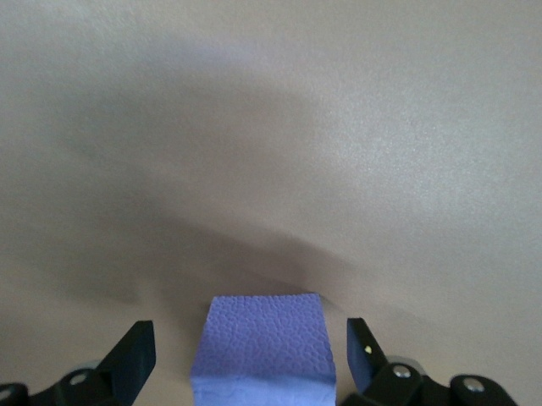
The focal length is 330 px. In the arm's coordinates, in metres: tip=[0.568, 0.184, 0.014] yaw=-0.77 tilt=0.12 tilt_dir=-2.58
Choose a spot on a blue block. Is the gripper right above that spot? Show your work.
Blue block: at (264, 354)
Where the gripper would land: (251, 323)
Offset right in the image ≈ 0.008 m
Offset up in the image ≈ 0.001 m
Image right, in the arm's axes = (cos(yaw), sin(yaw)) = (cos(-0.77), sin(-0.77)) = (0.718, -0.696)
Image up, in the arm's axes = (-sin(yaw), cos(yaw)) = (0.696, 0.718)
Move = offset right · image right + offset up · image up = 0.008 · (0.718, -0.696) + 0.001 · (0.696, 0.718) = (0.006, -0.005) m
Goal = tip + move = (0.568, 0.184) + (0.006, -0.005) = (0.574, 0.179) m
Length of the move = √(0.006² + (-0.005)²) = 0.008 m
Lined up (within 0.02 m)? 0.008 < 0.02, so yes
